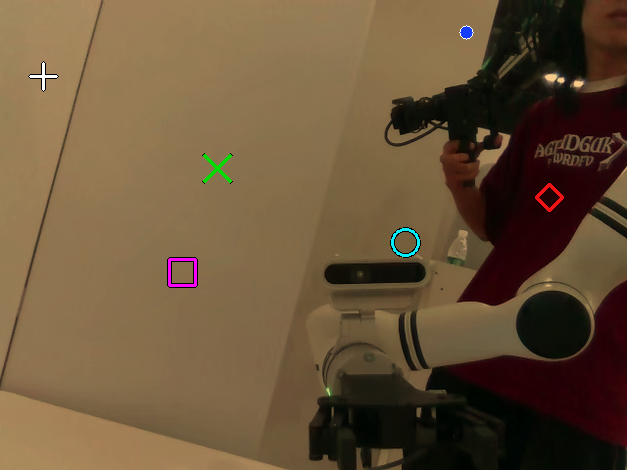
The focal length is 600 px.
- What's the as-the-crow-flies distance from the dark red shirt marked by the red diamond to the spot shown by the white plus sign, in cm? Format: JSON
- {"result_cm": 86.8}
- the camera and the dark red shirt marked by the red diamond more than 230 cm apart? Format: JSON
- {"result": false}
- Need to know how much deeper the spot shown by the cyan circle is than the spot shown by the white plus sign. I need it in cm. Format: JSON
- {"result_cm": 129.6}
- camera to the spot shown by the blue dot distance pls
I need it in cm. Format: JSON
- {"result_cm": 204.0}
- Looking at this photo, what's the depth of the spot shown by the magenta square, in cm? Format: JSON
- {"result_cm": 90.9}
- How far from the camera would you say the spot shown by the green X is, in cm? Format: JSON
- {"result_cm": 91.3}
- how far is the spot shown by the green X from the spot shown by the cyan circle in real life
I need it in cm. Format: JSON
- {"result_cm": 128.8}
